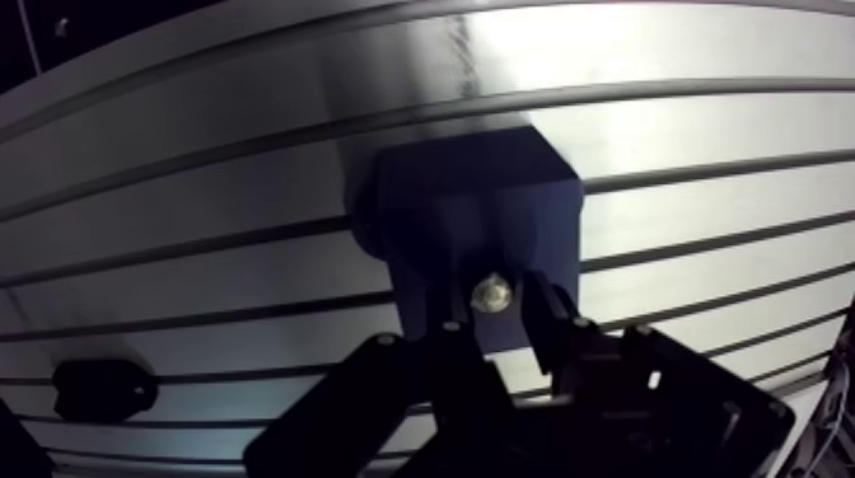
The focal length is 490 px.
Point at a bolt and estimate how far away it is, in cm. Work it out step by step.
Location: (493, 295)
Edge pixels: (477, 310), (506, 281)
Size in pixels = sqrt((506 - 477)^2 + (310 - 281)^2) = 41 px
Real size: about 1.6 cm
Depth = focal length * real size / size in pixels = 490 * 1.6 / 41 = 19.1 cm
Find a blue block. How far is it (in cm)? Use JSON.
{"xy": [471, 204], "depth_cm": 17.3}
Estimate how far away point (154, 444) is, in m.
0.35
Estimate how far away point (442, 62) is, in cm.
21.2
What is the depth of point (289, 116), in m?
0.22
